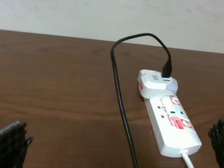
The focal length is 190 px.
how much further does the gripper need to advance to be level with the socket at 169,120 -> 0.169 m
Sideways move to line up with the socket at 169,120, please. -> 0.086 m right
